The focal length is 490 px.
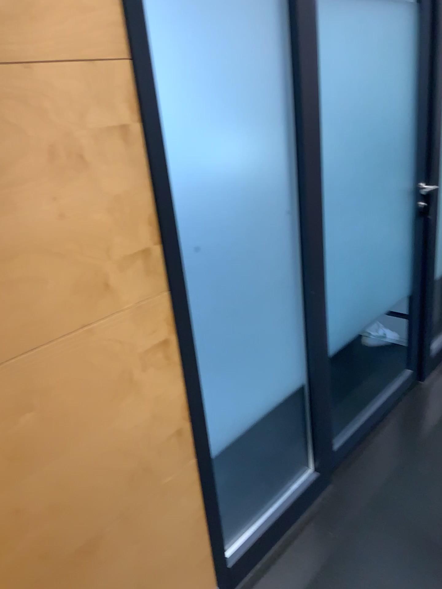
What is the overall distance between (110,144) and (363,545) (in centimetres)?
155

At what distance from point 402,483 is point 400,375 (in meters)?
0.71

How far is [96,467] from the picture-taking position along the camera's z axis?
1.09 metres

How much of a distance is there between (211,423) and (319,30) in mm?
1201

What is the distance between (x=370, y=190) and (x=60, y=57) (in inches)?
52.7

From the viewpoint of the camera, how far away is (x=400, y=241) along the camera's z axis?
2.17 m

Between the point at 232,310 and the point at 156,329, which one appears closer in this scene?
the point at 156,329

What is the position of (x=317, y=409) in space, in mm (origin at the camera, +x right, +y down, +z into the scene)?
(360, 448, 1801)

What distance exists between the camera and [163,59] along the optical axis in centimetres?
102

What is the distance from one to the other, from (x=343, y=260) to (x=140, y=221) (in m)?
0.97

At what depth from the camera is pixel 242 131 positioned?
1275mm

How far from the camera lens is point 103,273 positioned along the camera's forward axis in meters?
1.02

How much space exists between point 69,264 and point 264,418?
1.51 metres

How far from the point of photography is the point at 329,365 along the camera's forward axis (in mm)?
1862

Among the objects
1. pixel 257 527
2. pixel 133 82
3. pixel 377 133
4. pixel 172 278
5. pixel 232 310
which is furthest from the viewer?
pixel 377 133

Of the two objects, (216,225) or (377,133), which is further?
(377,133)

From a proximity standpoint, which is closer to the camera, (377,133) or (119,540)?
(119,540)

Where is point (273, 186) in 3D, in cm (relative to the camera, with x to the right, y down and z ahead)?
(16, -30, 142)

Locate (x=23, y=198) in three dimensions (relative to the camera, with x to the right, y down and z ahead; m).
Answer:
(-0.35, -0.16, 0.87)

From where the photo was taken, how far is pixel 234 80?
1.23m

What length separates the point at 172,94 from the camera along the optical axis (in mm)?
1063

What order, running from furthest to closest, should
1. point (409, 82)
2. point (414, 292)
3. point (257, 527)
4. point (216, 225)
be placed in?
point (414, 292), point (409, 82), point (257, 527), point (216, 225)

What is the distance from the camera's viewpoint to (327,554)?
5.50ft
